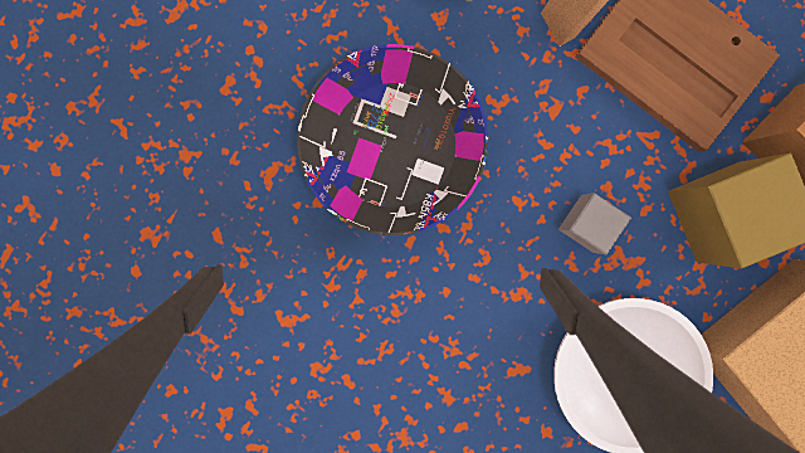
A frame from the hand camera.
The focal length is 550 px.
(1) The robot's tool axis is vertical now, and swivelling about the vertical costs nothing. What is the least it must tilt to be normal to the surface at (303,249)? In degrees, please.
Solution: 0°.
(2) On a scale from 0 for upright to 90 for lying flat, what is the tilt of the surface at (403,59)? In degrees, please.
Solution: 35°.
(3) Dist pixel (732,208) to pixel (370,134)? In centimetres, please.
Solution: 21 cm.
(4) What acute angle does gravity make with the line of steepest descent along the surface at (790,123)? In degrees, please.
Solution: 0°.
